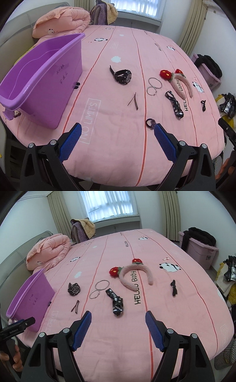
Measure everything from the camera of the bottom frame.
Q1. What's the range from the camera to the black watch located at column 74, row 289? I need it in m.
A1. Roughly 0.419 meters

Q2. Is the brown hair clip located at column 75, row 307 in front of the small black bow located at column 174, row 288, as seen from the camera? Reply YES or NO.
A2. NO

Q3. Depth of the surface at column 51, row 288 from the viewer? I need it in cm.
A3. Roughly 46.5 centimeters

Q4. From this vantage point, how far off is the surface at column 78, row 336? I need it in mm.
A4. Roughly 71 millimeters

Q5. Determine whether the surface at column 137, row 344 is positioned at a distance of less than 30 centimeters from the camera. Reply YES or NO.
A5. YES

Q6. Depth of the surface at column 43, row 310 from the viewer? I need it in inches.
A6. Roughly 14.5 inches

